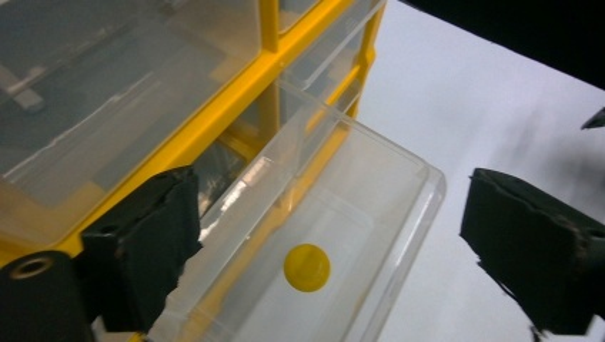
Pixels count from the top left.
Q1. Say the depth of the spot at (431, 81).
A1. About 17.2 inches from the camera.

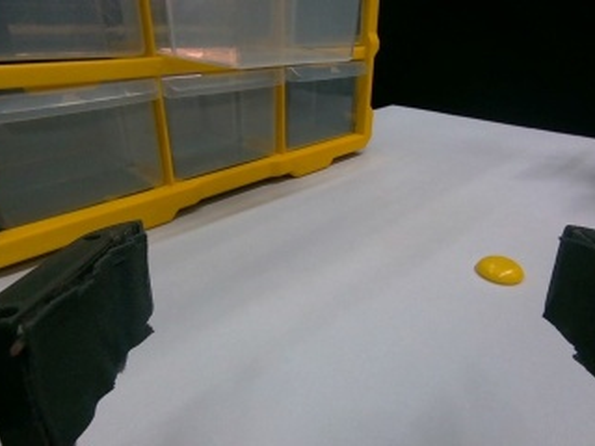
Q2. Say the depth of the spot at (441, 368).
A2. About 7.4 inches from the camera.

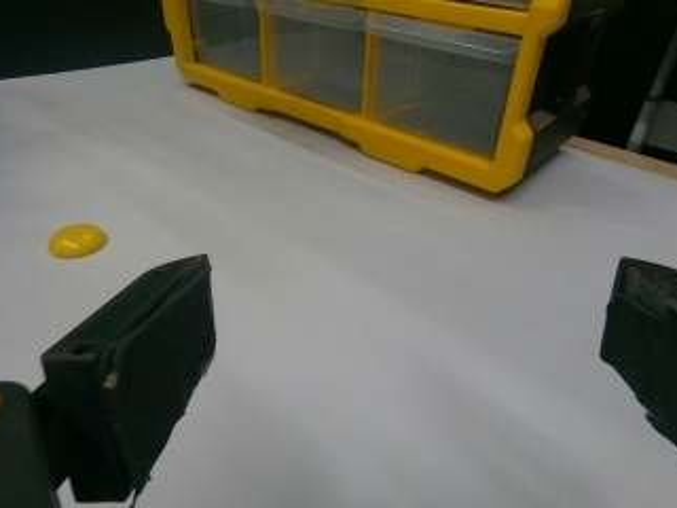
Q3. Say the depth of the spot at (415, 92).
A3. About 13.2 inches from the camera.

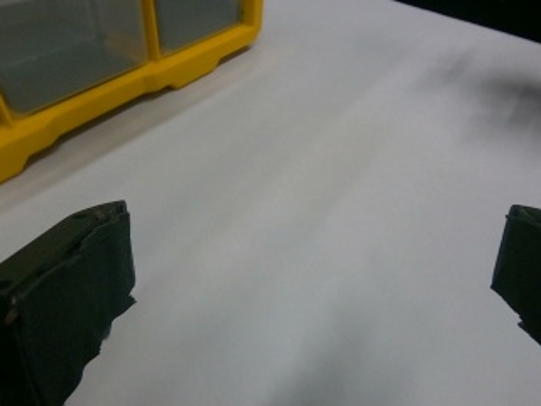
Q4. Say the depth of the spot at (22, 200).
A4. About 8.6 inches from the camera.

